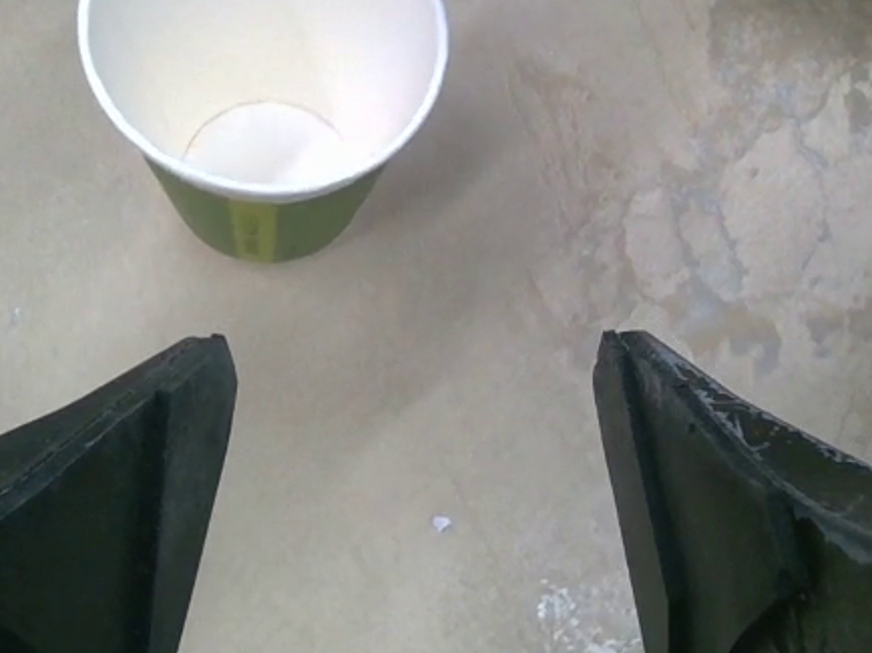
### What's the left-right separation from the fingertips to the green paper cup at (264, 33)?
left 2.2 inches

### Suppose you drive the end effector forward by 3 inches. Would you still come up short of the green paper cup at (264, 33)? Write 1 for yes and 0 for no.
1

